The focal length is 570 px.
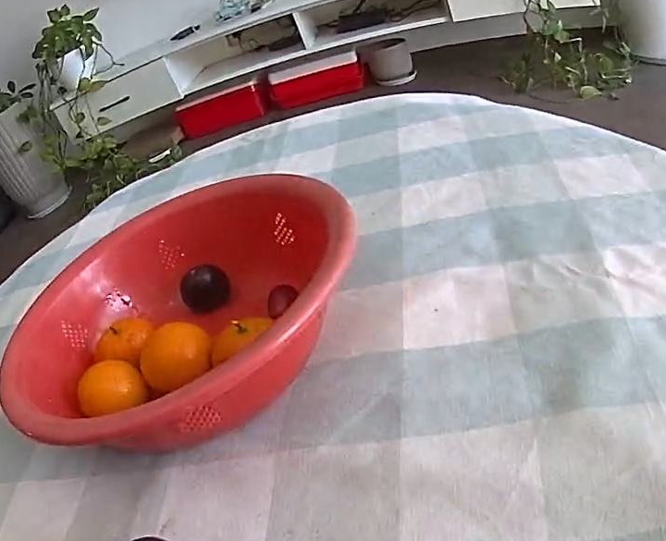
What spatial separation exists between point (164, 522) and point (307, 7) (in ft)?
6.162

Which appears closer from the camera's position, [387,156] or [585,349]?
[585,349]

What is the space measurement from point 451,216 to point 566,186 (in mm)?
78

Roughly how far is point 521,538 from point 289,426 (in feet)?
0.367

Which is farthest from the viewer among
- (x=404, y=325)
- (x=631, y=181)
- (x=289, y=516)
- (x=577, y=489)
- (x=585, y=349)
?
(x=631, y=181)

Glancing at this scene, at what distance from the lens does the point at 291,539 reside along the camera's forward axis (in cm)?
19.4

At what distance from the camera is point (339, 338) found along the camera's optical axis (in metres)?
0.279

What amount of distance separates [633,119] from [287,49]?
3.943 ft

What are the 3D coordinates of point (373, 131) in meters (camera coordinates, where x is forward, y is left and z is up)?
(0.480, -0.035, 0.121)

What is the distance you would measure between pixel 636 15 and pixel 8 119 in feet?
7.637

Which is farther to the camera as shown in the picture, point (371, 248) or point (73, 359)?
point (371, 248)

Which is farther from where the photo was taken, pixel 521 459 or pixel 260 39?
pixel 260 39

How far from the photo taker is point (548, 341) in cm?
23.6

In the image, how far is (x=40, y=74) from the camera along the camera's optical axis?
6.539ft

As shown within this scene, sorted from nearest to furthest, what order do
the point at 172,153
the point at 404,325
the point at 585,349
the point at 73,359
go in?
the point at 585,349
the point at 404,325
the point at 73,359
the point at 172,153

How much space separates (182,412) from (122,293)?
17.0 centimetres

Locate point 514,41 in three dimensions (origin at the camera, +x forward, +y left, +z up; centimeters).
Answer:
(208.3, -72.1, 95.9)

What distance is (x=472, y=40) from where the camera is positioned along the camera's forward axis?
6.927ft

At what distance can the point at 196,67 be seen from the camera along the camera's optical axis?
212.4 cm

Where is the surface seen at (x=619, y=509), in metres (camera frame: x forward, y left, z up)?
(0.164, -0.100, -0.076)

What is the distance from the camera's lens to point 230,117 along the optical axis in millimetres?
2148

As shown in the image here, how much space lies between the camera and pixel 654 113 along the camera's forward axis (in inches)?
56.43

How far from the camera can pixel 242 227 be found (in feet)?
1.105
